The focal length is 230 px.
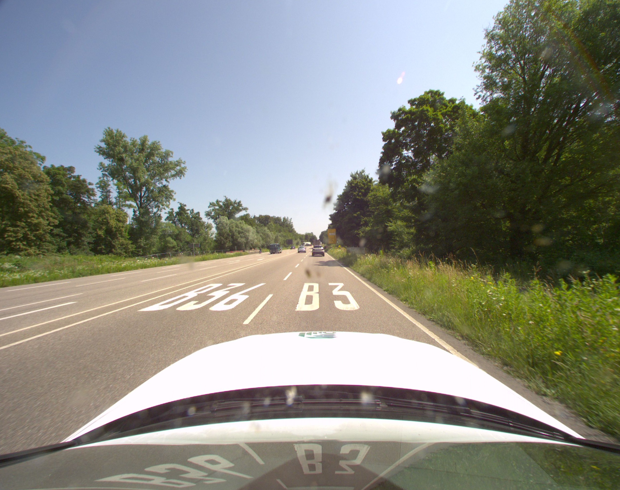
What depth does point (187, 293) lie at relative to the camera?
298 inches

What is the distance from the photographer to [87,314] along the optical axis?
214 inches

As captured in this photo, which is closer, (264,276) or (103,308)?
(103,308)

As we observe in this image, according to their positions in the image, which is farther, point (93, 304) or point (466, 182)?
point (466, 182)

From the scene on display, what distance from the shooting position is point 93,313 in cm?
563

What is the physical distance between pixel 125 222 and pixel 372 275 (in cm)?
6187

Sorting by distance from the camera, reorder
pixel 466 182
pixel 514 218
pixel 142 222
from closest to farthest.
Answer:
pixel 466 182 < pixel 514 218 < pixel 142 222

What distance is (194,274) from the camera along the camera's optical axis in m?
14.3

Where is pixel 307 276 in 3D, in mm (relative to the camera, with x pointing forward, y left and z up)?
(11335, 315, -1582)

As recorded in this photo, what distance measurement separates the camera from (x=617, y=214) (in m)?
8.82

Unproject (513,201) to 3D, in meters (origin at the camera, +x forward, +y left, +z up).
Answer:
(12.30, -10.56, 2.23)

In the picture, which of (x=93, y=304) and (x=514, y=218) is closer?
(x=93, y=304)

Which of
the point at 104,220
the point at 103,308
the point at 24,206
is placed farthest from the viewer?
the point at 104,220

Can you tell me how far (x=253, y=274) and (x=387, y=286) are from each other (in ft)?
23.5

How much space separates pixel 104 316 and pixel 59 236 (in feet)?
159

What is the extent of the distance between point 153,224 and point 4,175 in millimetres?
36431

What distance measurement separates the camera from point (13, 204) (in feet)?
89.6

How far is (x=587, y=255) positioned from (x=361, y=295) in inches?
346

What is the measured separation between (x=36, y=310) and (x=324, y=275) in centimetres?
957

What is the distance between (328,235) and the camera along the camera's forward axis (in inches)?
2311

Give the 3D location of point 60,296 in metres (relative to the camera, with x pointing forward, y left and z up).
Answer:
(9.11, 9.97, -2.03)

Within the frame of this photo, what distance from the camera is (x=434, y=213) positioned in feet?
55.9

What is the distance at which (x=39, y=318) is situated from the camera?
5412mm
